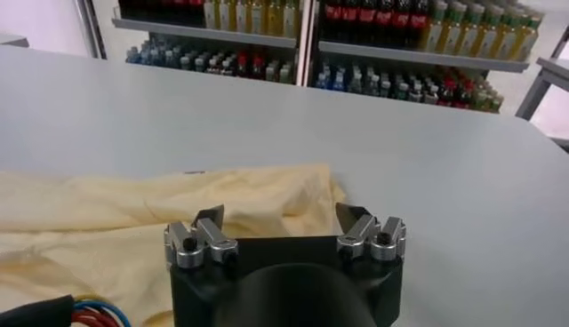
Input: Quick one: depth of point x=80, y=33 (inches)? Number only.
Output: 83.6
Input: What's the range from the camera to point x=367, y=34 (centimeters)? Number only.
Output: 130.3
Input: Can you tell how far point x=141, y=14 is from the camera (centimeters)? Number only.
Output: 137.2
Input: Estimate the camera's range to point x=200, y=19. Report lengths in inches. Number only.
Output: 53.8
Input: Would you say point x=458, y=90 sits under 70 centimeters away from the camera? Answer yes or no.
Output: no
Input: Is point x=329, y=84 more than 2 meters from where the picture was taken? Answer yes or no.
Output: no
